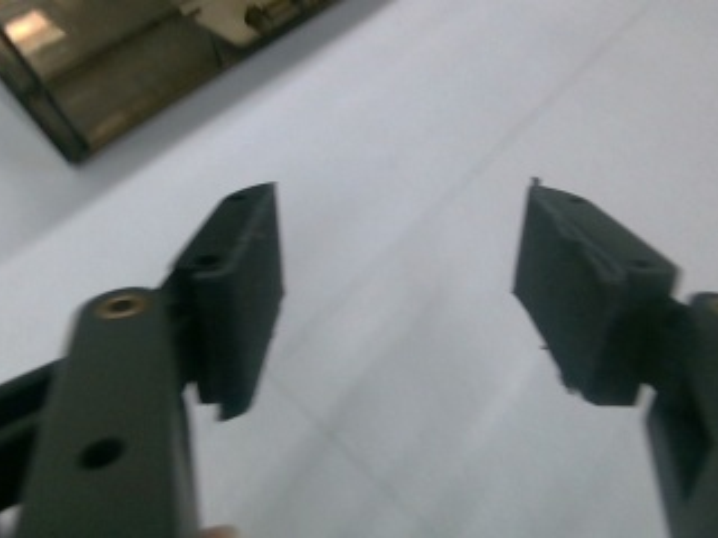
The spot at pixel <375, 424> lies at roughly 143 millimetres from the camera.
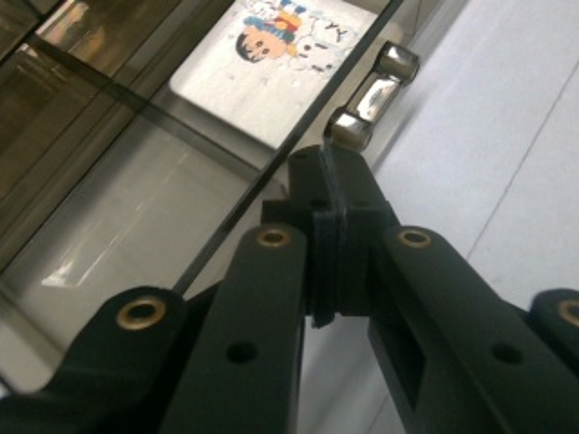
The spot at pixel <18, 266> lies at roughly 129 millimetres from the camera.
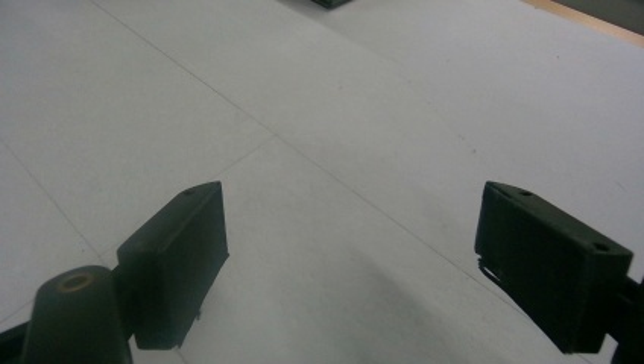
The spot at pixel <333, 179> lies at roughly 161 millimetres from the camera.
